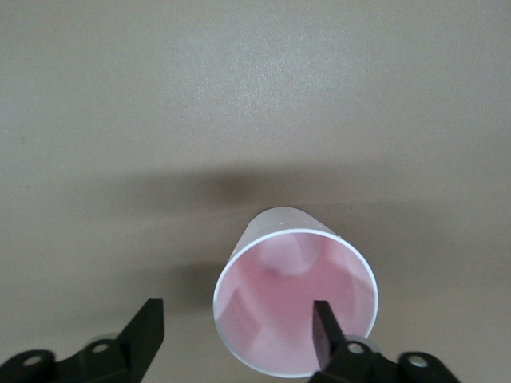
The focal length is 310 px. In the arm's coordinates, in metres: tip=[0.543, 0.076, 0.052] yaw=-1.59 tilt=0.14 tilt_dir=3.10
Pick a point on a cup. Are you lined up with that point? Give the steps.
Cup: at (275, 279)
Spot straight below the gripper: (238, 311)
Gap right in the picture ≈ 0.021 m
Gap up in the picture ≈ -0.010 m (measured parallel to the ground, though from here the point appears above the landing spot)
Picture right, in the arm's axes = (cos(yaw), sin(yaw)) = (cos(-1.59), sin(-1.59)) = (-0.019, -1.000)
Picture up, in the arm's axes = (-sin(yaw), cos(yaw)) = (1.000, -0.019)
Move = gap right · picture right + gap up · picture up = 0.021 · (-0.019, -1.000) + (-0.010) · (1.000, -0.019) = (-0.010, -0.021) m
New position = tip + move = (0.543, 0.076) + (-0.010, -0.021) = (0.533, 0.055) m
Length of the move = √((-0.010)² + (-0.021)²) = 0.023 m
Lined up (within 0.02 m)? 0.023 ≥ 0.02, so no
